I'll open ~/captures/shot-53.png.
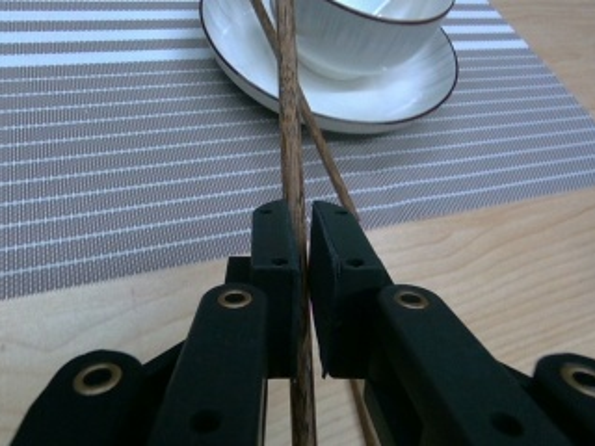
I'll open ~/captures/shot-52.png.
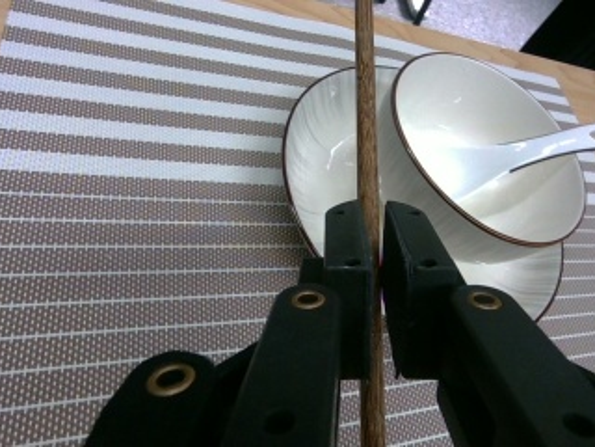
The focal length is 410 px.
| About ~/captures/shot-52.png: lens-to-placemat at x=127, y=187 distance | 20.6 cm |
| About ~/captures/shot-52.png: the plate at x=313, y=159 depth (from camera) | 23.2 cm |
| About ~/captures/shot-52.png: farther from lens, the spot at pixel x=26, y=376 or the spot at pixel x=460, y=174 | the spot at pixel x=460, y=174 |
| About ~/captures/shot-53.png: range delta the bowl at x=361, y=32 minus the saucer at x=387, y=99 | -6.4 cm |
